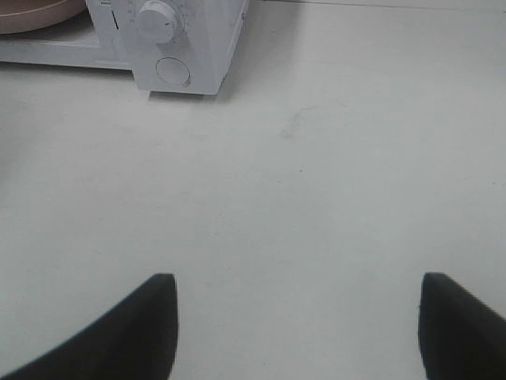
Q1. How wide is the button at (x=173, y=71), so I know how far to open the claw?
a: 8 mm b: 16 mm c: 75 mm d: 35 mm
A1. d

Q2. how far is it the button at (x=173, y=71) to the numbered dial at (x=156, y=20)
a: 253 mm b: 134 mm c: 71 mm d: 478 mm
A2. c

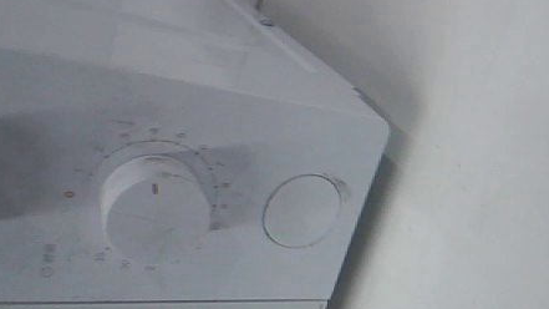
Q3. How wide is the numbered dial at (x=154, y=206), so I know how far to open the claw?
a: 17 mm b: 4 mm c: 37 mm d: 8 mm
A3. c

